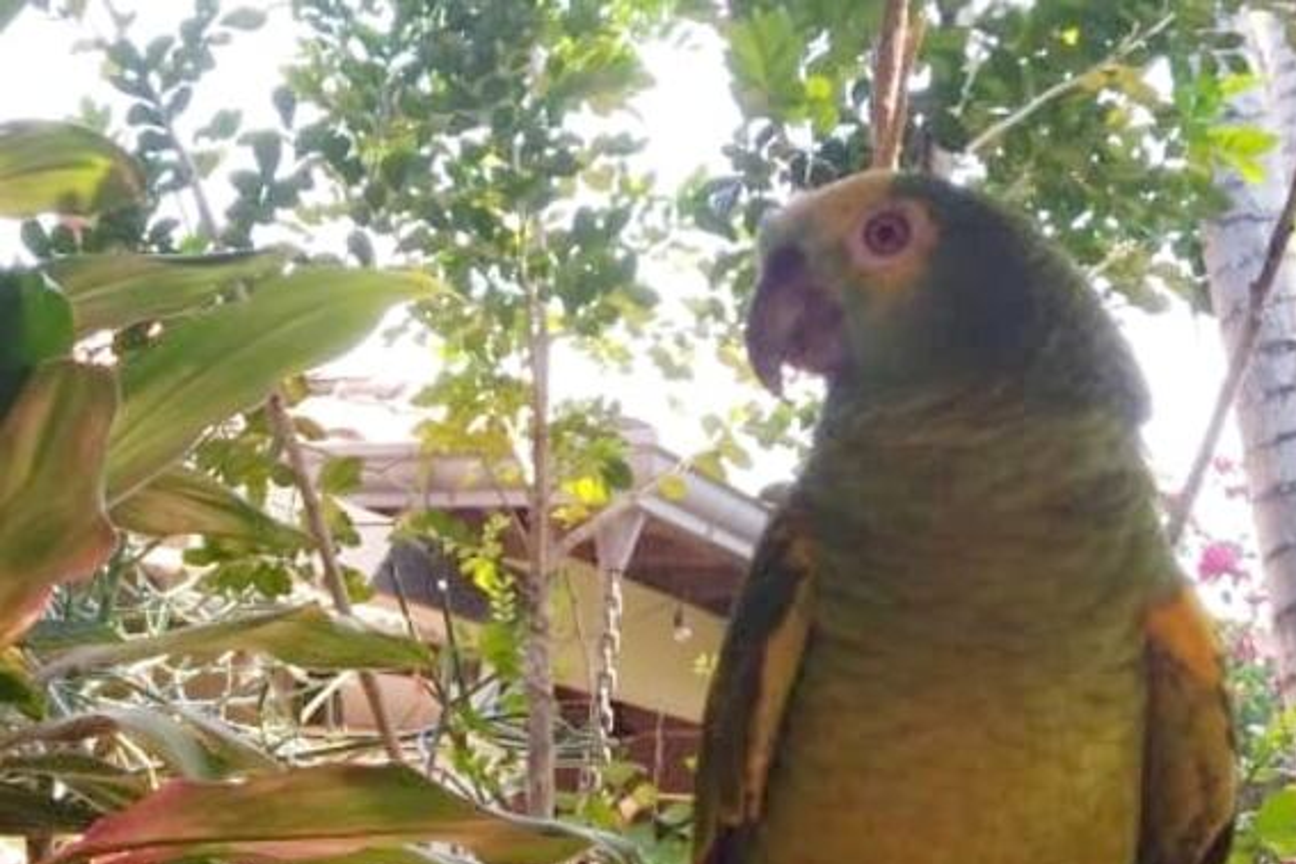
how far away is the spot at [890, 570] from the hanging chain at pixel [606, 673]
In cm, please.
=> 152.1 cm
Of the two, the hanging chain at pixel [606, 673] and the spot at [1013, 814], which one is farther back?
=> The hanging chain at pixel [606, 673]
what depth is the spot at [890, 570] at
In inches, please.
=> 127.6 in
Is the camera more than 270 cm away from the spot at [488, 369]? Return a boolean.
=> True
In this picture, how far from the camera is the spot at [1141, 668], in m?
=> 3.315 m
